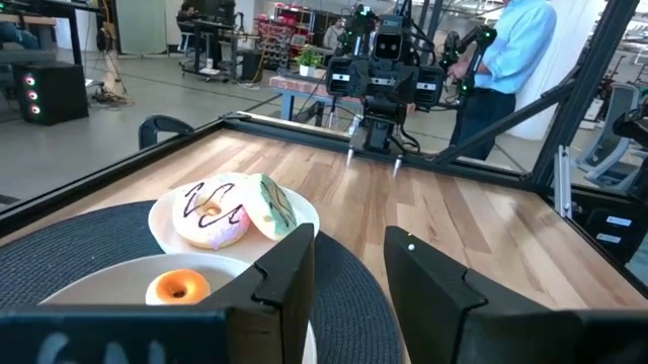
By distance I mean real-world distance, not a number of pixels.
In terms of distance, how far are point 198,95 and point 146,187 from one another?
439.9 centimetres

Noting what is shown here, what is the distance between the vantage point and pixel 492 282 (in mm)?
69

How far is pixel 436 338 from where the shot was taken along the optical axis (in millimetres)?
70

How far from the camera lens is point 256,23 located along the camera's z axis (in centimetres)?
438.4

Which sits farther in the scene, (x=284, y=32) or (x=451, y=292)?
(x=284, y=32)

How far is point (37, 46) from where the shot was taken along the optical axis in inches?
129.70

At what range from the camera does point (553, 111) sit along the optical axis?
0.66m

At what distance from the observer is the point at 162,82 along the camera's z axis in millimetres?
4797

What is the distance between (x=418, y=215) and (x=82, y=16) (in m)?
4.83

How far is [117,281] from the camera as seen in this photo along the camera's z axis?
0.27 metres

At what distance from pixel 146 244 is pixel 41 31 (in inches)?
175.47

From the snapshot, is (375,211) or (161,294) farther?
(375,211)

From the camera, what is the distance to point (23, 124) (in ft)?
9.27

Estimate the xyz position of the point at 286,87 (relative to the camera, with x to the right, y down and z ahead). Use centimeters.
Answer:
(-21.5, -52.2, 174.0)

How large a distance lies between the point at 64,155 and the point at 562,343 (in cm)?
313.1

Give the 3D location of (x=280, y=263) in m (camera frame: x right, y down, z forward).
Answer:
(-0.010, 0.018, 0.075)

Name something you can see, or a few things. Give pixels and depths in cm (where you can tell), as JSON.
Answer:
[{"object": "iced donuts", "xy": [231, 209], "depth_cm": 36.5}, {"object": "orange donut", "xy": [177, 287], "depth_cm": 27.2}, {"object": "person", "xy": [507, 61]}]

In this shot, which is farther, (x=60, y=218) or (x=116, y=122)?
(x=116, y=122)
